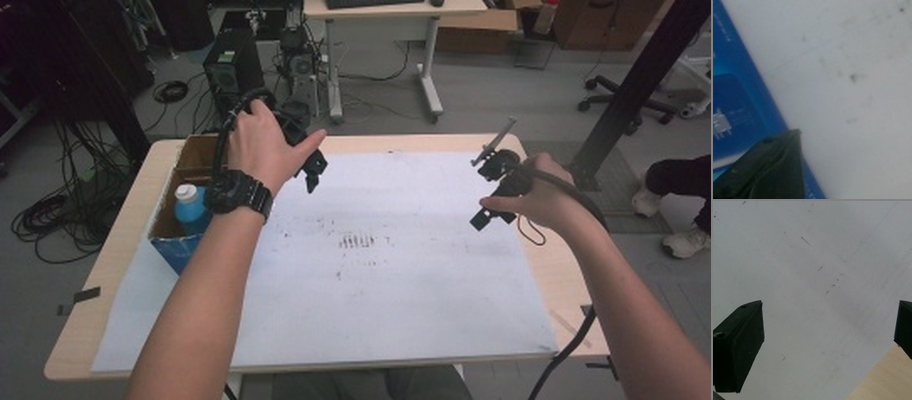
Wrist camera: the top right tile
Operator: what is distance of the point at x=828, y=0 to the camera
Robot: 11.6in
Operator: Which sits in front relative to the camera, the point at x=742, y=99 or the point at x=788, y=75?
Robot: the point at x=742, y=99
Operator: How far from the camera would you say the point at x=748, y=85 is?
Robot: 11.3in
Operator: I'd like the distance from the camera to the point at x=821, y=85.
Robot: 12.1in
